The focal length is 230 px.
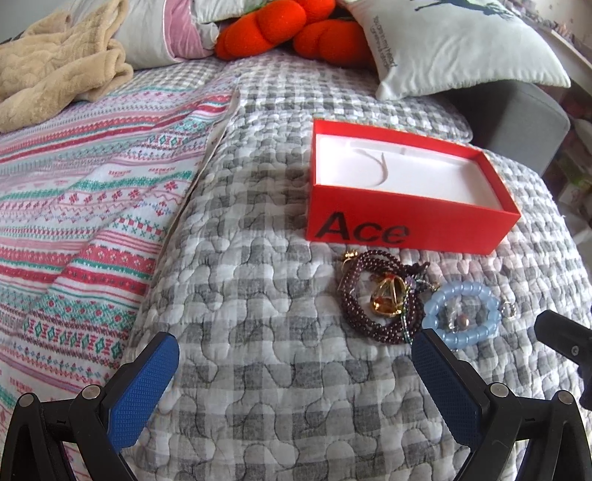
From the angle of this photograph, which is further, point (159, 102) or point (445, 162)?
point (159, 102)

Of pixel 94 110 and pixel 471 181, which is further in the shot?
pixel 94 110

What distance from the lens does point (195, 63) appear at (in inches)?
25.22

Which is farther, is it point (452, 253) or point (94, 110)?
point (94, 110)

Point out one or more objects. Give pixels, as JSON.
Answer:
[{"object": "bracelet", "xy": [461, 314]}]

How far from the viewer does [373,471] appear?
111mm

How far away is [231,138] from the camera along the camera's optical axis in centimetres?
32.5

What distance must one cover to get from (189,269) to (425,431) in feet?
0.669

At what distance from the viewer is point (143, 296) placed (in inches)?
9.41

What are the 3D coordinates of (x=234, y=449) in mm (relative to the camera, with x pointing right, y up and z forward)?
(-35, -117, 118)

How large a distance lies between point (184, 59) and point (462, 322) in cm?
88.5

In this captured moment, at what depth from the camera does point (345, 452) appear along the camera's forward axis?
11.9 centimetres

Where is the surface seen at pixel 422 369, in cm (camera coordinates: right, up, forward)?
(5.3, -5.4, 9.8)

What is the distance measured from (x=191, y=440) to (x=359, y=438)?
97 millimetres

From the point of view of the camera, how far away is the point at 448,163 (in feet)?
0.765

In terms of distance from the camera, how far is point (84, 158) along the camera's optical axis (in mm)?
372

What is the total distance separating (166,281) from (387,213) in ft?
0.579

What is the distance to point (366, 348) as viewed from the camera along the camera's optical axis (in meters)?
0.163
